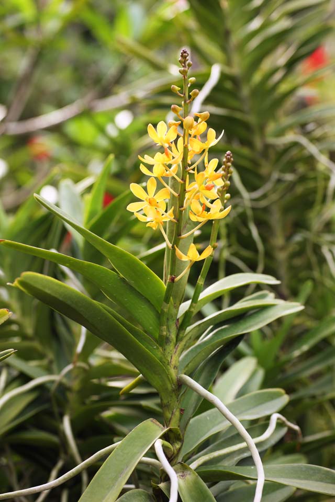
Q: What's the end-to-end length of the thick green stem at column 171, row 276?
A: approximately 231 mm
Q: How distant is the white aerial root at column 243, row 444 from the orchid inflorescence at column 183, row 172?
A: approximately 250 mm
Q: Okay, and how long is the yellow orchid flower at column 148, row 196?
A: approximately 36 mm
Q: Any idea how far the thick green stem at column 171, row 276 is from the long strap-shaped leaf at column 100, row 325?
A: approximately 72 mm
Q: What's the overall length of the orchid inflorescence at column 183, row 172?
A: approximately 170 mm
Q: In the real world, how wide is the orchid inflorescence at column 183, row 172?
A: approximately 73 mm
